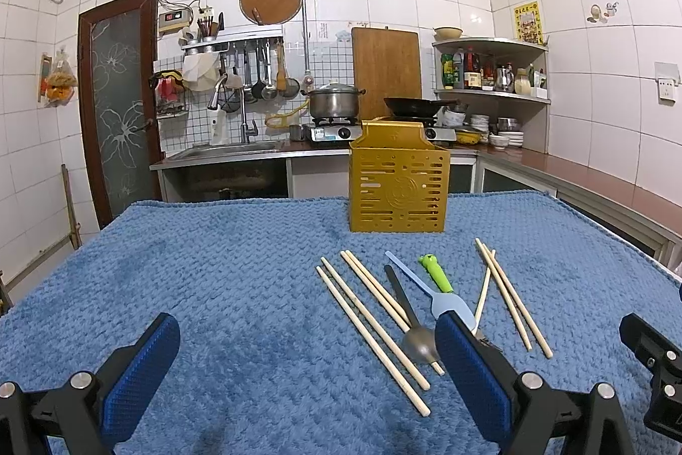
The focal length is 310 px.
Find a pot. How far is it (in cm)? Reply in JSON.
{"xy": [333, 102], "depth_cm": 138.2}
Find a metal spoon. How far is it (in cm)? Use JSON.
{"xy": [411, 331], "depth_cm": 24.5}
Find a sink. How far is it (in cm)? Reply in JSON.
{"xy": [225, 153], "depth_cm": 137.7}
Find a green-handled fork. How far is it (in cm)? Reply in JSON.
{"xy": [436, 273], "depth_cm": 33.4}
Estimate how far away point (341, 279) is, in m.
0.342
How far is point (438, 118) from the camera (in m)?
1.739
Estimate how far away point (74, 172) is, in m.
1.778
